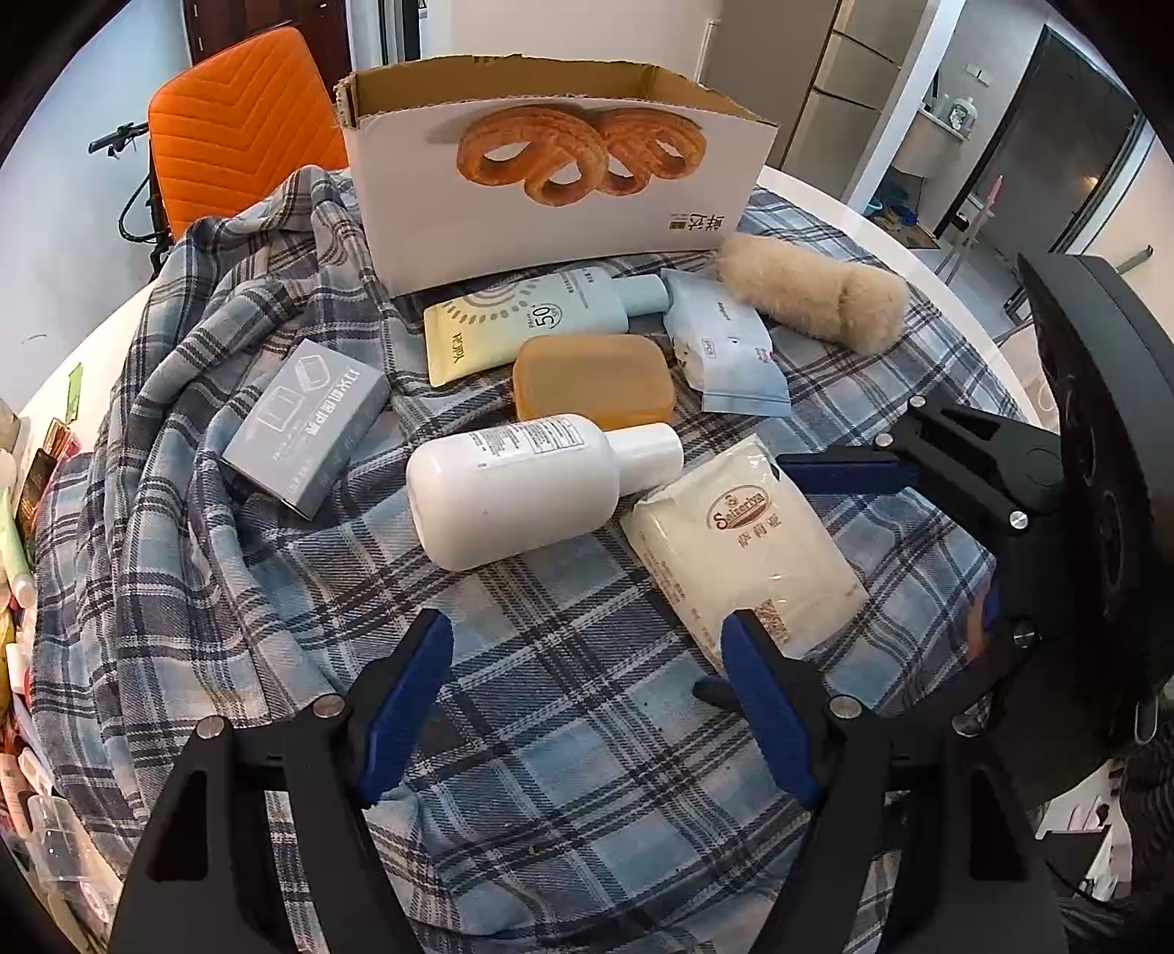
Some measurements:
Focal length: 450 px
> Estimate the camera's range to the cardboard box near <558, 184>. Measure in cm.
From the viewpoint of this photo, the cardboard box near <558, 184> is 16.5 centimeters away.
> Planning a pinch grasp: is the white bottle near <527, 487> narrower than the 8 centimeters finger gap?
yes
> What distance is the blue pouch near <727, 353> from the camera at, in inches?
Along the camera's viewing axis, the blue pouch near <727, 353> is 6.4 inches out.
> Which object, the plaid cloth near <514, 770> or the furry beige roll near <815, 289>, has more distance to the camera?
Out of the plaid cloth near <514, 770> and the furry beige roll near <815, 289>, the one further from the camera is the furry beige roll.
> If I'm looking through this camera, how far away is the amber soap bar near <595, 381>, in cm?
The camera sees the amber soap bar near <595, 381> at a depth of 16.0 centimeters.
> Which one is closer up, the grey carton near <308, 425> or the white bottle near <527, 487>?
In the depth comparison of the grey carton near <308, 425> and the white bottle near <527, 487>, the closer one is the white bottle.
